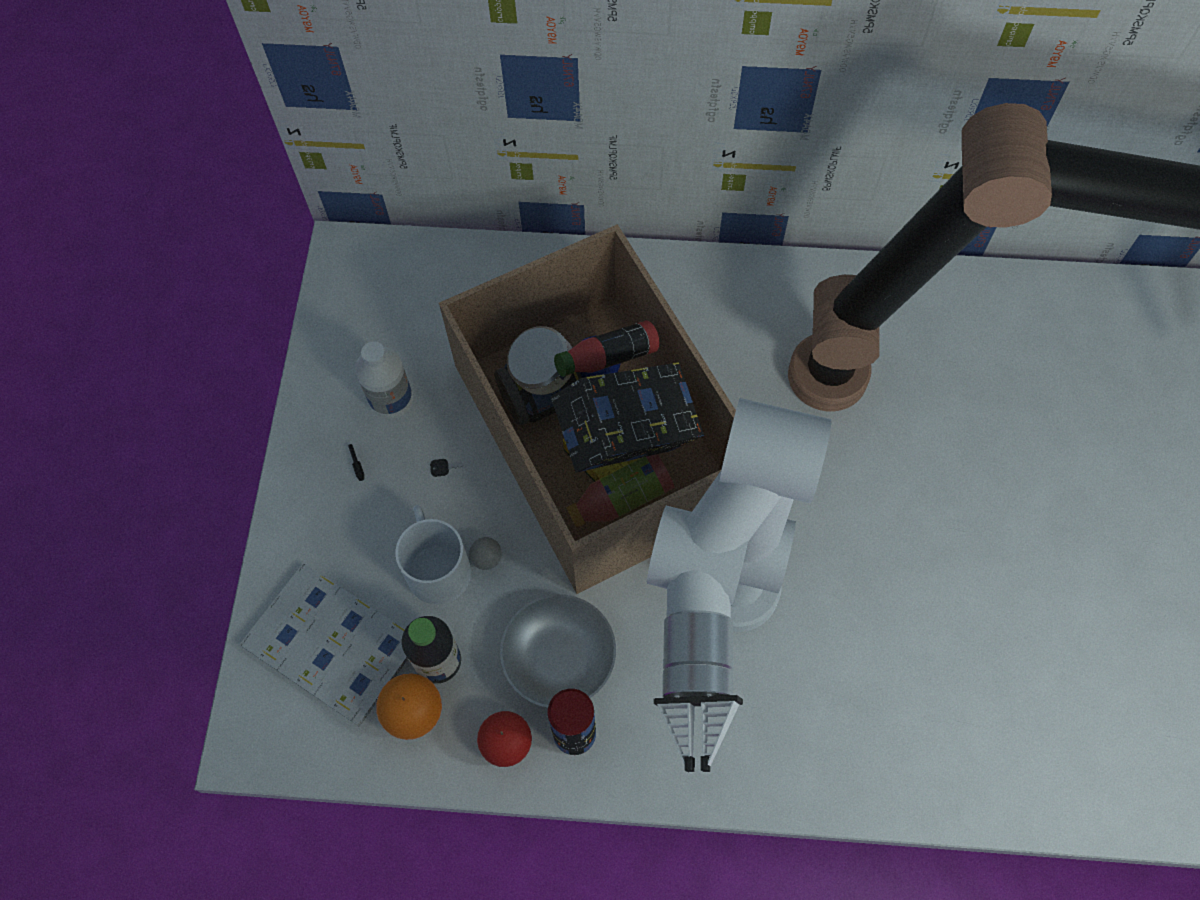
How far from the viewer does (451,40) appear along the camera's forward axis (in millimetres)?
1427

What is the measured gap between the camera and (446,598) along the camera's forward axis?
149.7 centimetres

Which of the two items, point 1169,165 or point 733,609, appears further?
point 733,609

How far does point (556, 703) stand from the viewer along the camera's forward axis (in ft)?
4.34

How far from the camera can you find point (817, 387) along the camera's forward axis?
1597 millimetres

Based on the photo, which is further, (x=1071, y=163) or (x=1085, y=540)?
(x=1085, y=540)

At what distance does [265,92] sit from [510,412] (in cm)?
53.0

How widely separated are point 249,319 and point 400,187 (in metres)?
0.90

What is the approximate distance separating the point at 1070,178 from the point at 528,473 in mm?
683

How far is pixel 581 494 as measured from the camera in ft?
5.15

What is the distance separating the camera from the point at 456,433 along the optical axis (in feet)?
5.30

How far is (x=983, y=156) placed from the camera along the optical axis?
1.17 m

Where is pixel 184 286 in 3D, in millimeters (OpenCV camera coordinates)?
(-893, -351, 2512)

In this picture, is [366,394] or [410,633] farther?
[366,394]

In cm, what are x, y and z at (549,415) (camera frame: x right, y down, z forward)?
(-7.0, -4.8, 162.1)

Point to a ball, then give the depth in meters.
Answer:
(485, 553), 1.497 meters

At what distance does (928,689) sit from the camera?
1458 millimetres

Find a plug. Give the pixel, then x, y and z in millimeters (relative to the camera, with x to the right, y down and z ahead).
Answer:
(356, 464), at (-330, 20, 1584)

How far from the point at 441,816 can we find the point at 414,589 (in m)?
0.74
